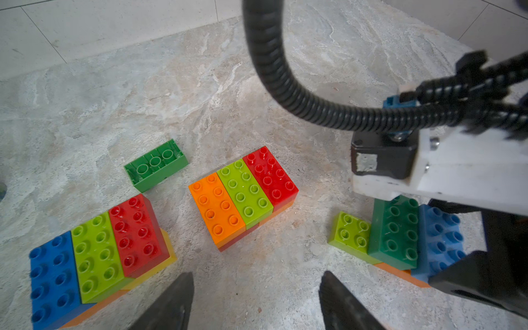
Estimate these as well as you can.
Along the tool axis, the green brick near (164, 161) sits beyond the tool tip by 14.5 cm.
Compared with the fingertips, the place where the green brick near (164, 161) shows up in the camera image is higher.
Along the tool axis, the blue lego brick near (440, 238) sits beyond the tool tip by 5.1 cm.
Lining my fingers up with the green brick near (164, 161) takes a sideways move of 11.3 cm left.
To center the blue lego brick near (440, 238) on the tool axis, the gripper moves 15.3 cm right and 2.7 cm down.
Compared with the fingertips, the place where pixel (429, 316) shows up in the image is lower.
